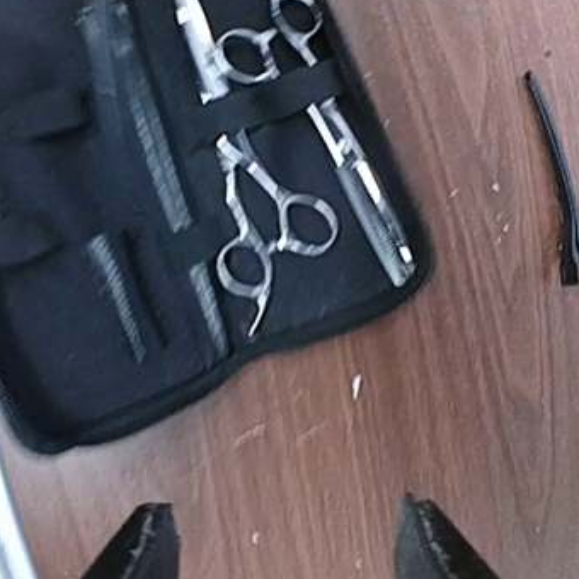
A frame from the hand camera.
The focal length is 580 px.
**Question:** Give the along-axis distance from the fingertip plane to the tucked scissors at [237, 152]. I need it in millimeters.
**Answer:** 186

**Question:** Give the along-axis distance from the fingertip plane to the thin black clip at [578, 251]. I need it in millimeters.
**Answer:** 187

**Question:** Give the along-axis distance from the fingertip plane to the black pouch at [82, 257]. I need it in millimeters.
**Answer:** 139

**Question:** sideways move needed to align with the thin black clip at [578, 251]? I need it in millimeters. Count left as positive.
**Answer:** -157

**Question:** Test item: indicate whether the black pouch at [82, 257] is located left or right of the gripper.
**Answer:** left

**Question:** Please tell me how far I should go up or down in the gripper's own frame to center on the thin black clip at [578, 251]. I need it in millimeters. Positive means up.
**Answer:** -39

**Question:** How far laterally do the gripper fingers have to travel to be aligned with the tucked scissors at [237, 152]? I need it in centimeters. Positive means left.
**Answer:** +2.0

